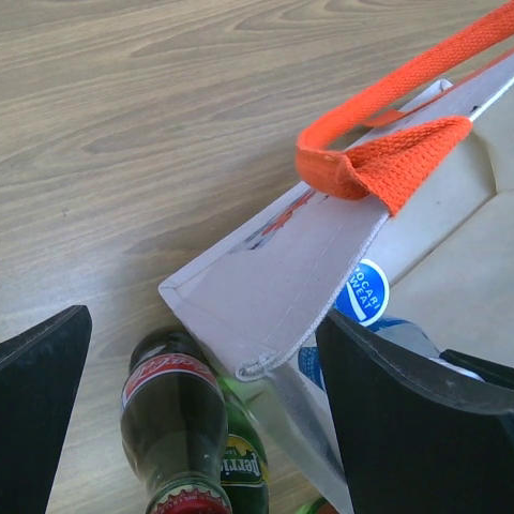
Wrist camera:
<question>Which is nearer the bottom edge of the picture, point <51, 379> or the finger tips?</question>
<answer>point <51, 379></answer>
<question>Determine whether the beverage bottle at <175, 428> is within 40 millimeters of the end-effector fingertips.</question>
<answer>no</answer>
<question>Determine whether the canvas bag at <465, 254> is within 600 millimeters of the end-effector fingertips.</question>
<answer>yes</answer>
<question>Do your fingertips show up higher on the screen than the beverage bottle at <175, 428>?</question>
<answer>yes</answer>
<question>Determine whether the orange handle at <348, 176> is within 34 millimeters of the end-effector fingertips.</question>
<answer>no</answer>
